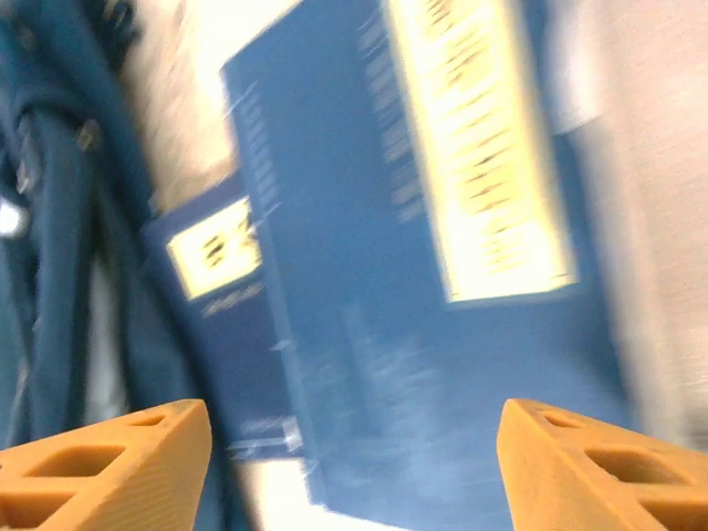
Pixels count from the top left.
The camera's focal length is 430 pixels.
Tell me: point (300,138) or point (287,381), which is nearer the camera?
point (300,138)

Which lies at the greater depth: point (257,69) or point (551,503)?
point (257,69)

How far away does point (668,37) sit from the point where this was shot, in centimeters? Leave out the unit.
10.3

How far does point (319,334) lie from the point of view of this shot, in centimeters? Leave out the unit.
15.9

